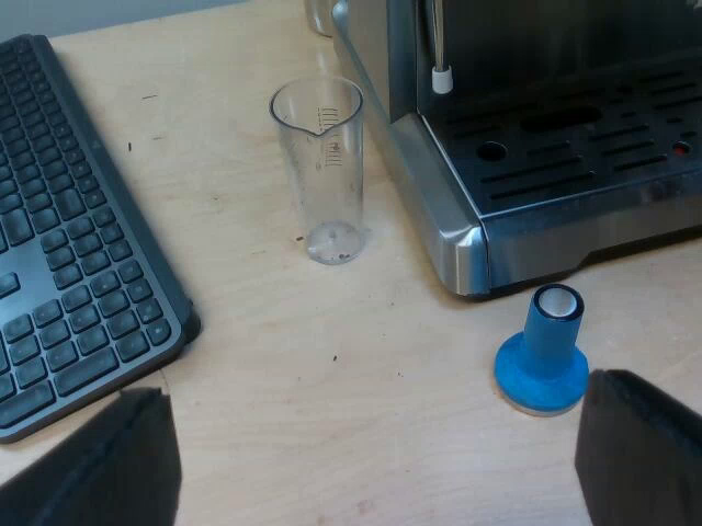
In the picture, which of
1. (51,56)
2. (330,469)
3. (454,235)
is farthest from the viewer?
(51,56)

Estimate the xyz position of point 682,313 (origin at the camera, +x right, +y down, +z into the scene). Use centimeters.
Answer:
(19.4, 2.1, 40.3)

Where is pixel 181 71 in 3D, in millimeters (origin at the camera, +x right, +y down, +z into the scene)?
(-164, -191, 616)

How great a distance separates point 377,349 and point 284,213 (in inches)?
5.49

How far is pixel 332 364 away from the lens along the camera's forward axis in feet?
1.30

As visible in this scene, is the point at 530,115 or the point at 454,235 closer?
the point at 454,235

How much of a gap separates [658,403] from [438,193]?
31.5 cm

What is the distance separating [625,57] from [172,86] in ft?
1.24

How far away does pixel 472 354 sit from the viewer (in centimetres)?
39.3

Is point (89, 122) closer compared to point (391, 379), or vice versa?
point (391, 379)

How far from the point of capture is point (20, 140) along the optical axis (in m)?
0.54

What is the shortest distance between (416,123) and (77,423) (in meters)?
0.28

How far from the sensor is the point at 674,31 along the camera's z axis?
0.47 meters

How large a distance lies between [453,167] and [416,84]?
69 mm

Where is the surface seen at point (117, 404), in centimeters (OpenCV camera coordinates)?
(-3.8, 2.0, 10.6)

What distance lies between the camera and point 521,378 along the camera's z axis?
1.180 ft

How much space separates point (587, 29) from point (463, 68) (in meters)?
0.09

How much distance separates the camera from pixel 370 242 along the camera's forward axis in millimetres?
459

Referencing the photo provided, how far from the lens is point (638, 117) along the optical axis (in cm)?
43.8

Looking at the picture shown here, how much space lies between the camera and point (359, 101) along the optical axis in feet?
1.22

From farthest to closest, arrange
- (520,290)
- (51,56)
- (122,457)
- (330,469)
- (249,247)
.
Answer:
(51,56) → (249,247) → (520,290) → (330,469) → (122,457)

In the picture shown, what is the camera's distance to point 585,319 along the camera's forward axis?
0.41m
